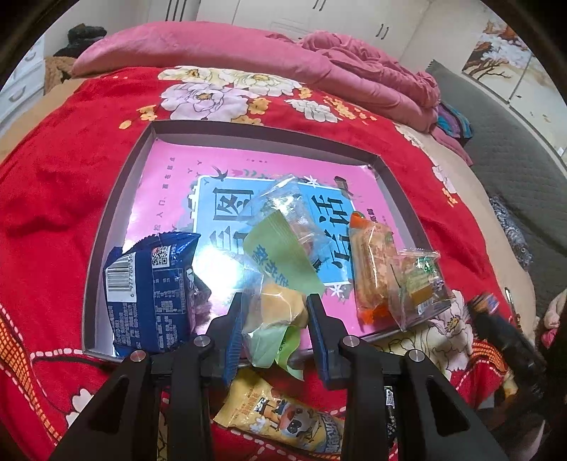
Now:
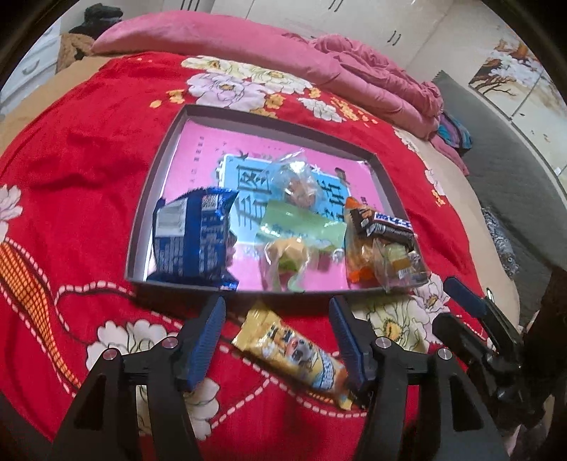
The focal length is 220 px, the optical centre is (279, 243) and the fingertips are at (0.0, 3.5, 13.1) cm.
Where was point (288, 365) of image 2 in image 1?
[283, 438]
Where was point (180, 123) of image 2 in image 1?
[147, 145]
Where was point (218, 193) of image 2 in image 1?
[173, 241]
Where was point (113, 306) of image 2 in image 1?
[82, 374]
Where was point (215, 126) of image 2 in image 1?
[188, 142]
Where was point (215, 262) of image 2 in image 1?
[175, 338]
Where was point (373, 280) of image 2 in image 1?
[389, 318]
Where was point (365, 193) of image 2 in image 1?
[371, 204]
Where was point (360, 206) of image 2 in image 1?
[367, 223]
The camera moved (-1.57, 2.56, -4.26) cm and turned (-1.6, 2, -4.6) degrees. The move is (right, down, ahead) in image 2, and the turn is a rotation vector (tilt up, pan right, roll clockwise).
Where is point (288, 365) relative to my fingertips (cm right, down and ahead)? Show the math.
Match in image 1: (283, 438)
Lens distortion: too large to triangulate
Depth by eye ≈ 13.6 cm
Right of the camera ≈ 0.6 cm
Down from the camera ≈ 8.5 cm
From the fingertips = (right, down, depth) − fingertips = (0.6, 8.5, 13.6) − (0.0, 3.5, 13.1) = (0.6, 5.0, 0.5) cm
If I closed now, would that point be between the fingertips? no
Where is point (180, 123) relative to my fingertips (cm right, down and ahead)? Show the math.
Match in image 1: (147, 145)
Lens distortion: too large to triangulate
Depth by eye ≈ 21.2 cm
Right of the camera ≈ -11.7 cm
Down from the camera ≈ -14.1 cm
From the fingertips = (right, down, depth) − fingertips = (-11.7, -14.1, 21.2) − (0.0, 3.5, 13.1) = (-11.7, -17.6, 8.1) cm
If I closed now, would that point be between the fingertips? no
